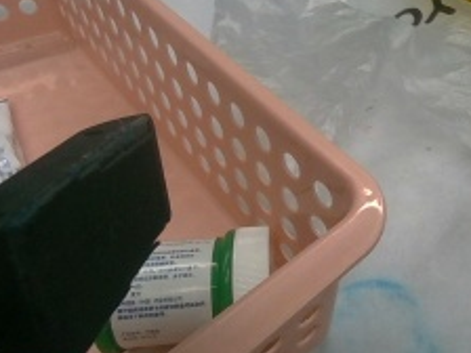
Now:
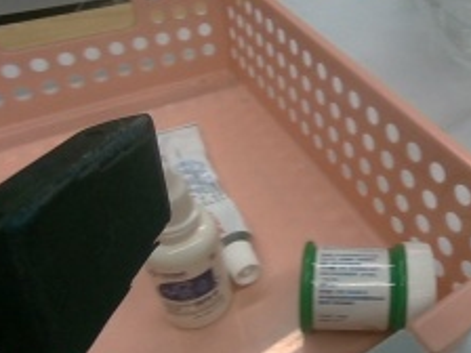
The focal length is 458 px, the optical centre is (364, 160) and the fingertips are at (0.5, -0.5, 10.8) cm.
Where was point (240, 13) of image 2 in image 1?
out of view
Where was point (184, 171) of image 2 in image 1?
out of view
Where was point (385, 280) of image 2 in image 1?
[206, 280]
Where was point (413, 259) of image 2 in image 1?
[241, 250]
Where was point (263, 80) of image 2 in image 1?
[95, 43]
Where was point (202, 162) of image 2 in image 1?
[2, 148]
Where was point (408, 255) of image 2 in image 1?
[236, 245]
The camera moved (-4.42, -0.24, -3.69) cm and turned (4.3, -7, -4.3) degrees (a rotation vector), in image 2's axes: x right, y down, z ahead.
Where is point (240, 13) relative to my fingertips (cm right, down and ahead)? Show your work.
Match in image 1: out of view, so can't triangulate
Depth ≈ 30.3 cm
Right of the camera = (x − centre x) × depth / focal length = (240 − 364) × 30.3 / 458 = -8.2 cm
Down from the camera = (y − centre y) × depth / focal length = (13 − 160) × 30.3 / 458 = -9.7 cm
Offset = (right, down, depth) − fingertips = (-8.2, -9.7, 30.3) − (0.5, -0.5, 10.8) = (-8.7, -9.2, 19.5) cm
Is that point where the fingertips would close? no
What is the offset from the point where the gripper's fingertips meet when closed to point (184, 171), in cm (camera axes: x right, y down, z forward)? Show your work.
Match in image 1: out of view, so can't triangulate
Depth ≈ 25.1 cm
Right of the camera = (x − centre x) × depth / focal length = (184 − 364) × 25.1 / 458 = -9.9 cm
Down from the camera = (y − centre y) × depth / focal length = (171 − 160) × 25.1 / 458 = 0.6 cm
Offset = (right, down, depth) − fingertips = (-9.9, 0.6, 25.1) − (0.5, -0.5, 10.8) = (-10.4, 1.1, 14.3) cm
Is that point where the fingertips would close? no
